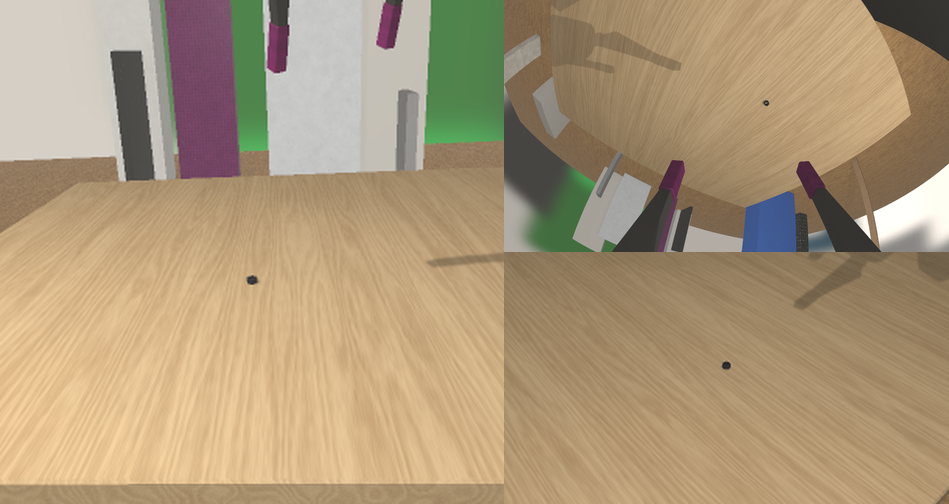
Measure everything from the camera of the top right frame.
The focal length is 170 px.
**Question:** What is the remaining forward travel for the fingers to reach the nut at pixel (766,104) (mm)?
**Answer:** 204 mm.

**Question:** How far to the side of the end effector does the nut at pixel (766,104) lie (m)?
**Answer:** 0.063 m right.

